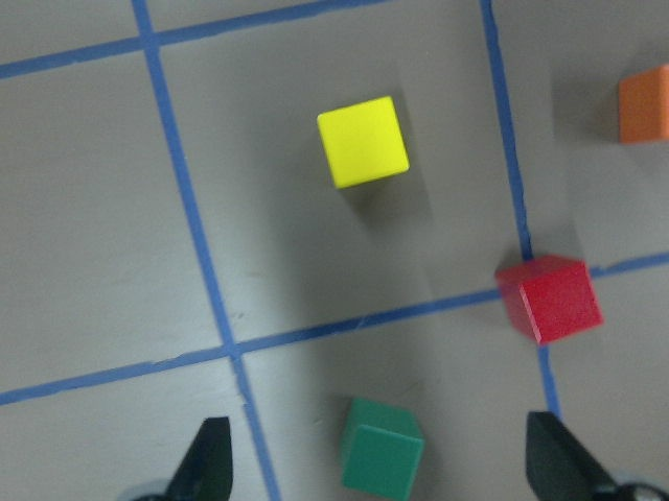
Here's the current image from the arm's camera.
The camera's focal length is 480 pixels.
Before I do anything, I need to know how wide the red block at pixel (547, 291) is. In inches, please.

Close to 2.4 in.

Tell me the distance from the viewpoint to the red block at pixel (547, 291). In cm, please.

Looks like 32.9 cm.

